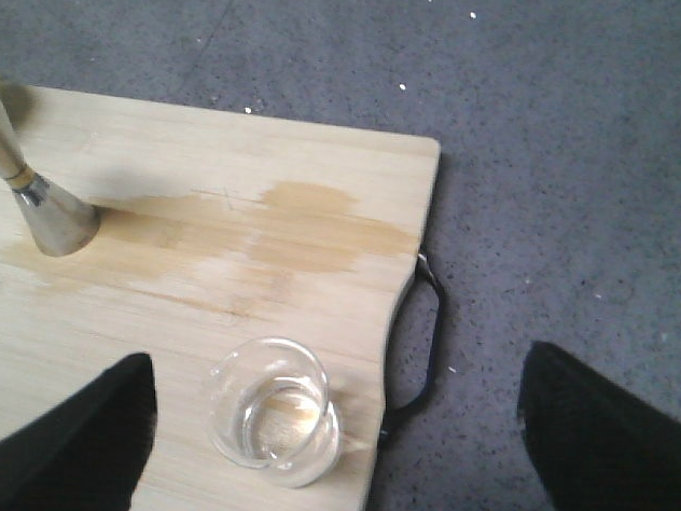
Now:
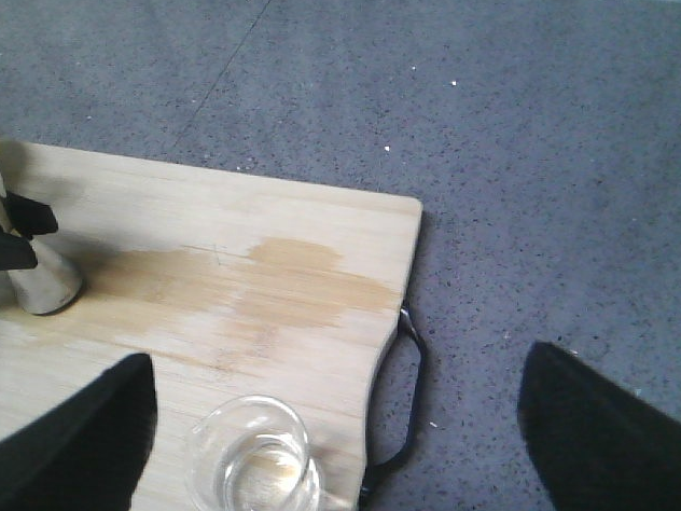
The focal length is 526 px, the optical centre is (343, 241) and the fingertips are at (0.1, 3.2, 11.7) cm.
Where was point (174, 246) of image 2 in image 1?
[184, 191]
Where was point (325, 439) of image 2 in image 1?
[343, 383]
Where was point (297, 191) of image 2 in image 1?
[310, 133]
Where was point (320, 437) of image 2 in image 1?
[338, 381]
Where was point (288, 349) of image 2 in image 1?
[303, 295]
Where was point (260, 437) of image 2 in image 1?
[278, 380]
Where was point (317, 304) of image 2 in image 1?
[332, 249]
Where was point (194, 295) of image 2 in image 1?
[207, 241]
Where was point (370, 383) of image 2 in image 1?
[387, 328]
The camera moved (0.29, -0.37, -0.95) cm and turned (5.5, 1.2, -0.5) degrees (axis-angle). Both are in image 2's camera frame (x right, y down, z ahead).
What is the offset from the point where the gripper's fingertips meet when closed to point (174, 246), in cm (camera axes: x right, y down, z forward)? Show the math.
Match in image 1: (184, 191)
Lens distortion: small
With the camera's turn undone = (184, 191) rotated by (-5.5, -1.2, 0.5) degrees = (173, 240)
Shift in y = 240 - 246 = -6 px, too small to triangulate
Depth by eye ≈ 35.2 cm
Right of the camera = (x - centre x) × depth / focal length = (174 - 343) × 35.2 / 526 = -11.3 cm
Down from the camera = (y - centre y) × depth / focal length = (246 - 241) × 35.2 / 526 = 0.3 cm
Offset = (right, down, depth) - fingertips = (-11.3, 0.3, 35.2) - (0.1, 3.2, 11.7) = (-11.4, -2.9, 23.5) cm
Between the fingers? no
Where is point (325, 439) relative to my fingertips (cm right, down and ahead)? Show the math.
Match in image 1: (343, 383)
Lens distortion: small
With the camera's turn undone = (343, 383) rotated by (-5.5, -1.2, 0.5) degrees = (330, 439)
Shift in x = 330 - 325 = 5 px, too small to triangulate
Depth by eye ≈ 26.6 cm
Right of the camera = (x - centre x) × depth / focal length = (325 - 343) × 26.6 / 526 = -0.9 cm
Down from the camera = (y - centre y) × depth / focal length = (439 - 241) × 26.6 / 526 = 10.0 cm
Offset = (right, down, depth) - fingertips = (-0.9, 10.0, 26.6) - (0.1, 3.2, 11.7) = (-1.0, 6.8, 14.9) cm
Between the fingers? no
